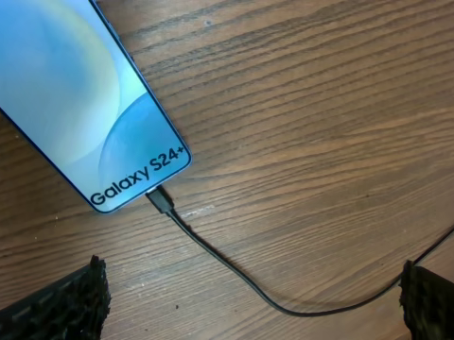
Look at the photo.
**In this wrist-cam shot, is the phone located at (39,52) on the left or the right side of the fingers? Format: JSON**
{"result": "left"}

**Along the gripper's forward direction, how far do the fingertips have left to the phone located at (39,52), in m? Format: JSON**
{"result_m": 0.101}

